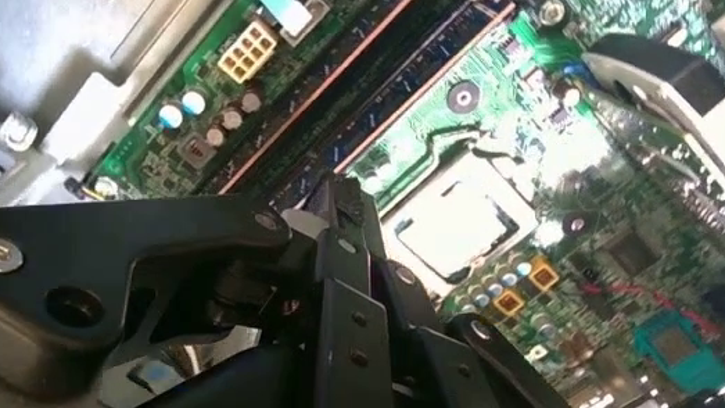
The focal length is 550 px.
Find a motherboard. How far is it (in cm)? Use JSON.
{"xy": [553, 204], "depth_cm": 22.0}
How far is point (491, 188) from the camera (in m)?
0.212
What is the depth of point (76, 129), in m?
0.208
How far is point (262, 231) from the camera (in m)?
0.107
